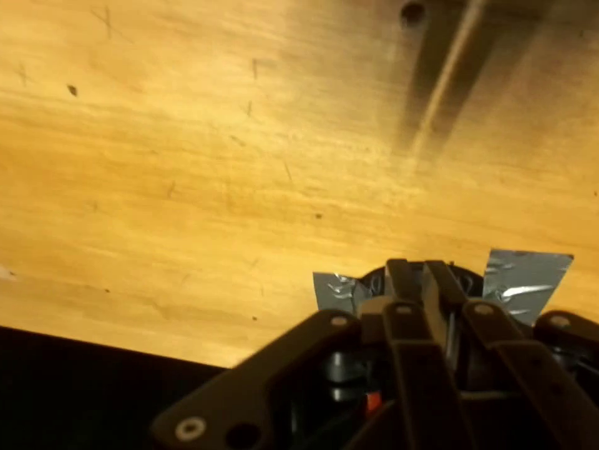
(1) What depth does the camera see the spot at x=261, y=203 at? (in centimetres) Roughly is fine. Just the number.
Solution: 28
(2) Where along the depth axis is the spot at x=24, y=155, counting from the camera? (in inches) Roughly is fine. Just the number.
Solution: 11
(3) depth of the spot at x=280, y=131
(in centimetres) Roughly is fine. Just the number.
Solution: 23
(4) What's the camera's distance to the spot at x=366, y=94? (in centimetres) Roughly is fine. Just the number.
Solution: 20
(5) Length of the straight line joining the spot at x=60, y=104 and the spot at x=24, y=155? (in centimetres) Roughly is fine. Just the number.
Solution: 6
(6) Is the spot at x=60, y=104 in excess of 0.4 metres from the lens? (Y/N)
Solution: N
